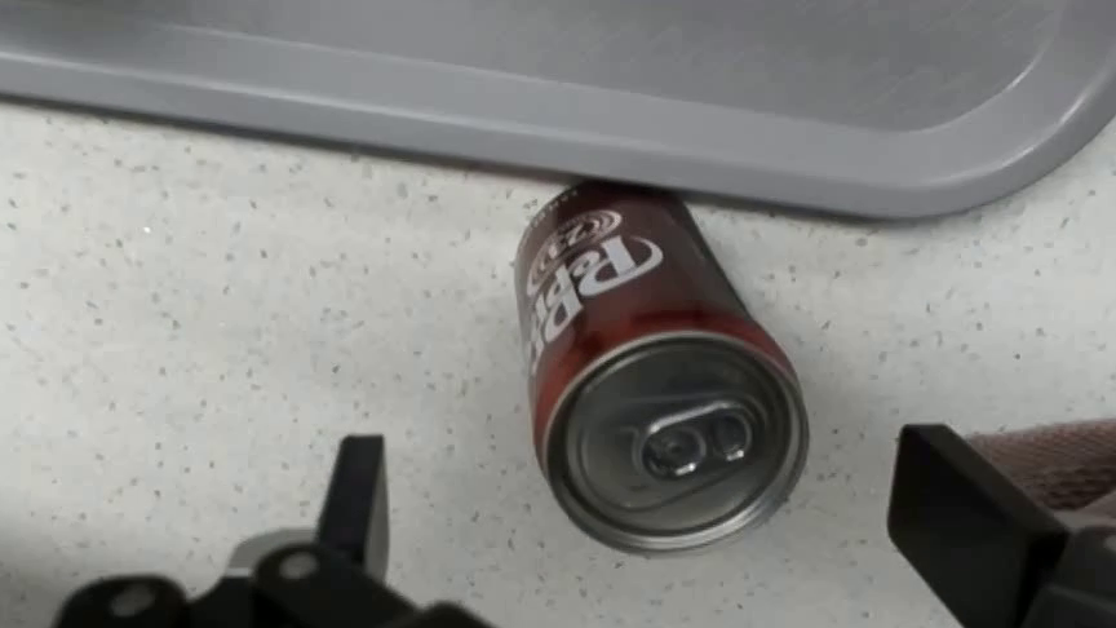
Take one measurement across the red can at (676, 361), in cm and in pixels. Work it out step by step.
True size ≈ 5.2 cm
Edges: (528, 380), (780, 348)
Apparent size = √((780 − 528)² + (380 − 348)²) = 254 px
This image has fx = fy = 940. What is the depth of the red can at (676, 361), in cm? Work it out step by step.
Depth = focal length × true size ÷ apparent size = 940 × 5.2 ÷ 254 = 19.2 cm
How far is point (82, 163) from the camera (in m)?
0.273
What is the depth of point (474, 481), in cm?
32.1
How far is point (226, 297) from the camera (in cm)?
29.1
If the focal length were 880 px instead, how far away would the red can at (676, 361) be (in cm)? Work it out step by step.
Depth = focal length × true size ÷ apparent size = 880 × 5.2 ÷ 254 = 18.0 cm
